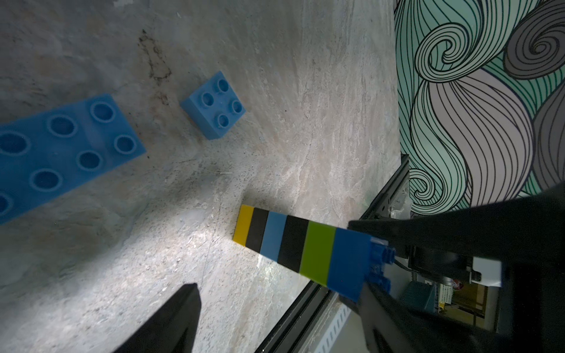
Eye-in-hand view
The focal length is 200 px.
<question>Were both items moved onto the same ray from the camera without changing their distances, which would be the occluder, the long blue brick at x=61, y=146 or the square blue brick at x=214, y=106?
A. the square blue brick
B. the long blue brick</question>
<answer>B</answer>
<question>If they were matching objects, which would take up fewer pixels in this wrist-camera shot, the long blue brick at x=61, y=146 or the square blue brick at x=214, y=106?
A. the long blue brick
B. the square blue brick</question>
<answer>B</answer>
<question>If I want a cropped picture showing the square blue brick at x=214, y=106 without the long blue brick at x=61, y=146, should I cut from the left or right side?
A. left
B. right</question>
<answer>A</answer>
